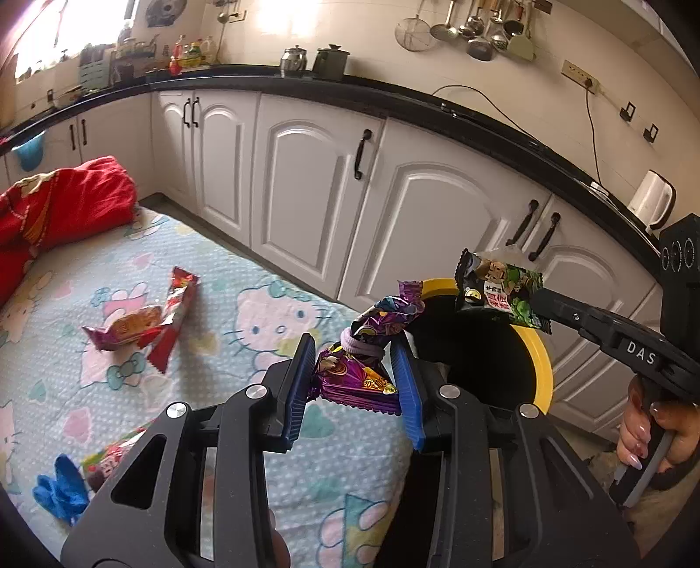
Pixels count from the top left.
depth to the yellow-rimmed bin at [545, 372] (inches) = 12
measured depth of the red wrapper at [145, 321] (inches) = 7
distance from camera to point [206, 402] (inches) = 6
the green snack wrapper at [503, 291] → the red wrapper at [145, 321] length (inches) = 12
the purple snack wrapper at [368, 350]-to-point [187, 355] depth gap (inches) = 3
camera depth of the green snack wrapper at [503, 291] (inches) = 7
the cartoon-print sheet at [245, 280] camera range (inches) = 10
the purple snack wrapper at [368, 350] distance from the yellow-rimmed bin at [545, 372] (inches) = 15
